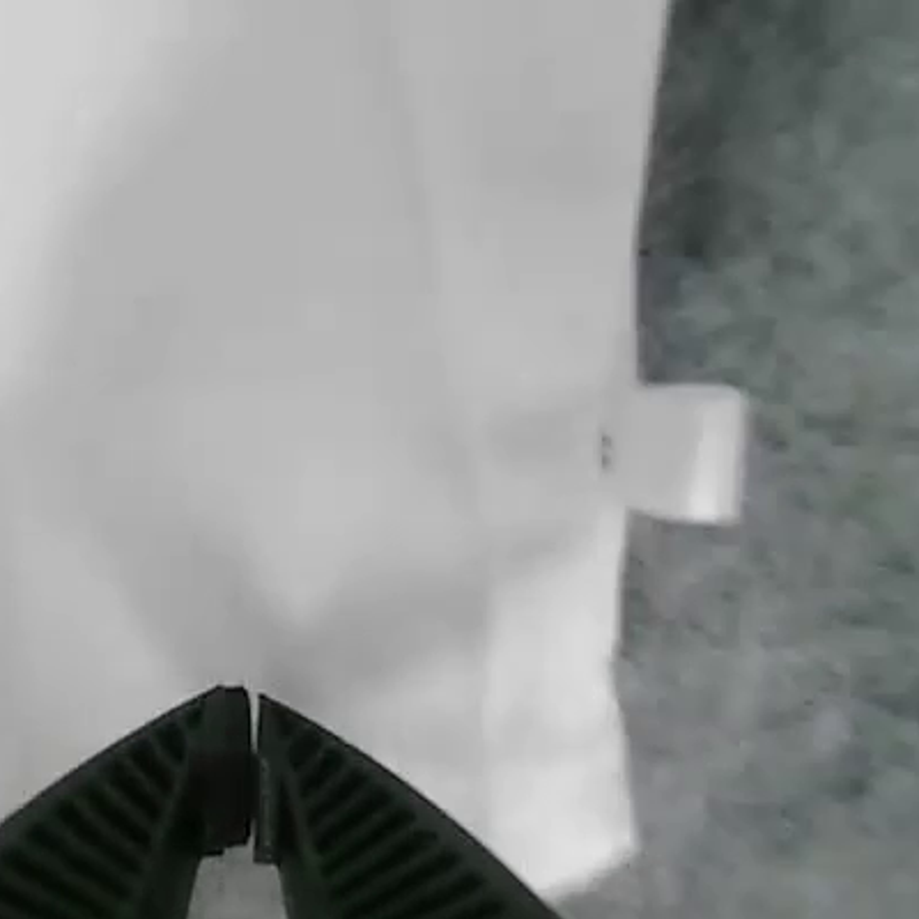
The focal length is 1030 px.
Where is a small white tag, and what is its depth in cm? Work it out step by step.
Location: (674, 437)
Edge pixels: (607, 453), (743, 453)
Apparent size = 743 - 607 = 136 px
Physical size ≈ 1.7 cm
Distance = focal length × physical size / apparent size = 1030 × 1.7 / 136 = 12.9 cm
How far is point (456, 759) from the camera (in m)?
0.152
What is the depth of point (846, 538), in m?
0.139
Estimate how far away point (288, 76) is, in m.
0.116
